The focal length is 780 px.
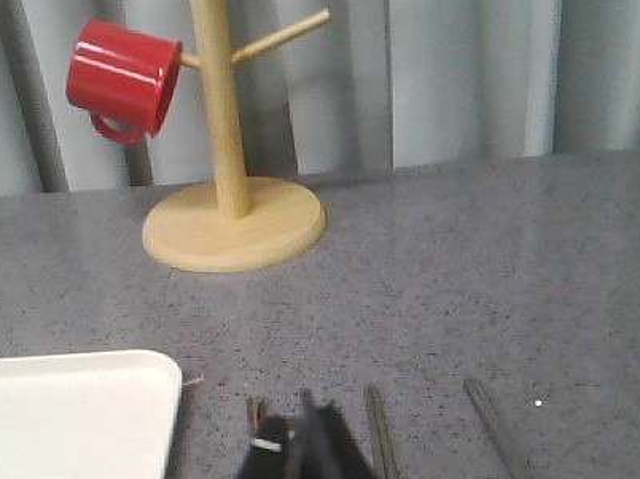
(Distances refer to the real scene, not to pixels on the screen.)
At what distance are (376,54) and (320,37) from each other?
0.05 m

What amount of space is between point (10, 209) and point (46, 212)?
3.7 centimetres

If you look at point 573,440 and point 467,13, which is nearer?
point 573,440

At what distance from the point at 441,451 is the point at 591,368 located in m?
0.11

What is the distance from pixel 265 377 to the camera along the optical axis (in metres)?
0.47

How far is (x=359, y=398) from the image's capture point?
445mm

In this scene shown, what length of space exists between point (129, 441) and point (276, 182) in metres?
0.31

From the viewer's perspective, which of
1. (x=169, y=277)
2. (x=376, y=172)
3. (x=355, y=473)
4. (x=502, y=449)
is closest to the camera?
(x=355, y=473)

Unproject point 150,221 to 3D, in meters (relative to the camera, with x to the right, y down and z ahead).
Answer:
(-0.137, -0.014, 0.630)

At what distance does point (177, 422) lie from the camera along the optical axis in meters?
0.44

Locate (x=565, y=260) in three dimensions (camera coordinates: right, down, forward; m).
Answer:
(0.173, 0.015, 0.562)

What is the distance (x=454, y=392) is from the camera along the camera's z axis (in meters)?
0.45

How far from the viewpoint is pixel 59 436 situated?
16.85 inches

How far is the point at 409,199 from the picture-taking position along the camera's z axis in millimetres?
664

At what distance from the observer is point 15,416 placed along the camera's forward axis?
44.4 cm

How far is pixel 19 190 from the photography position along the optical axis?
735mm

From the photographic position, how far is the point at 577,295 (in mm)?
523

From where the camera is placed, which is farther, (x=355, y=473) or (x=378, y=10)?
(x=378, y=10)

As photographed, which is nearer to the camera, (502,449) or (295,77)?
(502,449)

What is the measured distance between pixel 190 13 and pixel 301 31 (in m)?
0.16

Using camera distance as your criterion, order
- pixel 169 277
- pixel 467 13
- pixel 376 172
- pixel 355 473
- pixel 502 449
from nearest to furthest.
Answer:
pixel 355 473, pixel 502 449, pixel 169 277, pixel 467 13, pixel 376 172

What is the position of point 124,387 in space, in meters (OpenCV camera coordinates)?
(-0.116, 0.088, 0.462)
